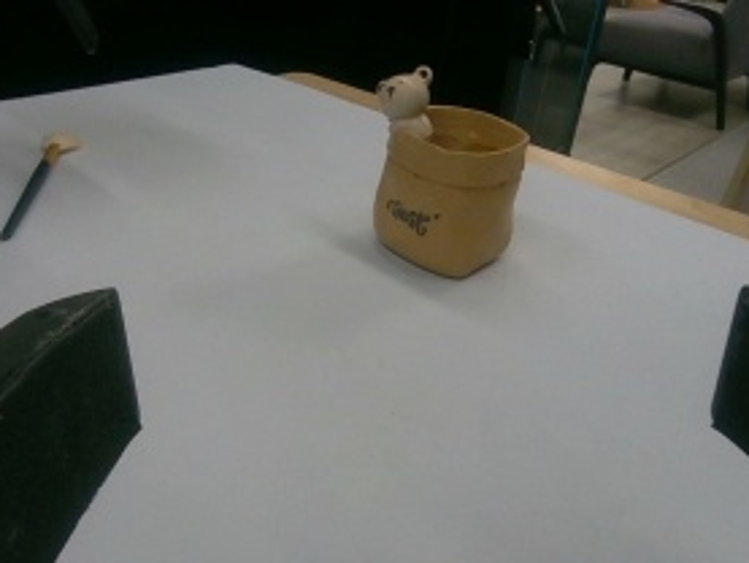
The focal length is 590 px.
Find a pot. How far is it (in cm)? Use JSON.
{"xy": [447, 188], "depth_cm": 31.4}
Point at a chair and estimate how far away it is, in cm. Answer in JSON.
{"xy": [690, 33], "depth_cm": 278.7}
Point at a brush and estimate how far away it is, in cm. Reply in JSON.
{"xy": [33, 182], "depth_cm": 41.1}
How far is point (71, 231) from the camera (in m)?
0.37
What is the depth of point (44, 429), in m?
0.07
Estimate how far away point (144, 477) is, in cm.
22.0
